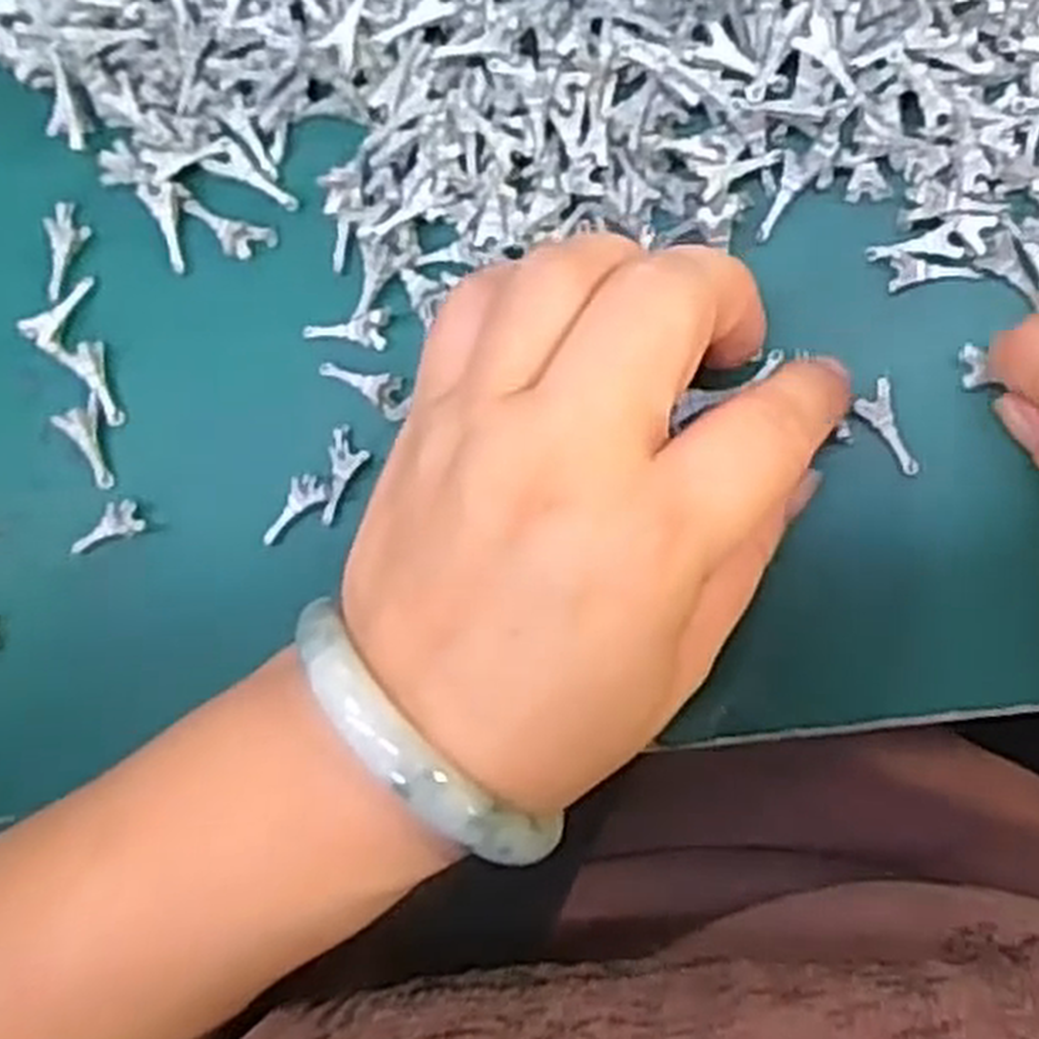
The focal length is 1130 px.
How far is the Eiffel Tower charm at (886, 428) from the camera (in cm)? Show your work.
Opposite edges: (878, 378), (911, 476)
Physical size ~ 2.3 cm
Apparent size = sqrt((911 - 878)**2 + (476 - 378)**2) = 103 px
Depth = focal length * physical size / apparent size = 1130 * 2.3 / 103 = 25.2 cm
